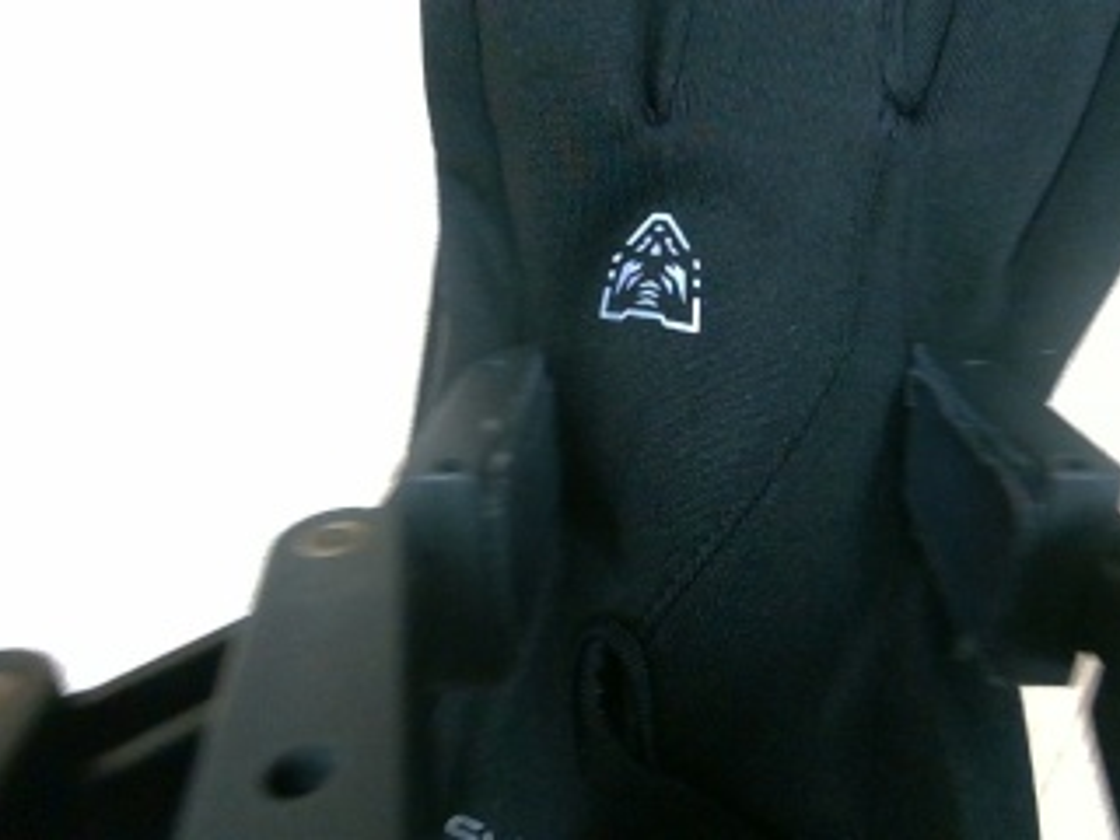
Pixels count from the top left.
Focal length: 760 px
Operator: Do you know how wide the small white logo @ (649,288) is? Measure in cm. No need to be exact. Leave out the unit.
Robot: 1
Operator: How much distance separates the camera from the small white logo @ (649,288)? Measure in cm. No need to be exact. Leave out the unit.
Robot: 9
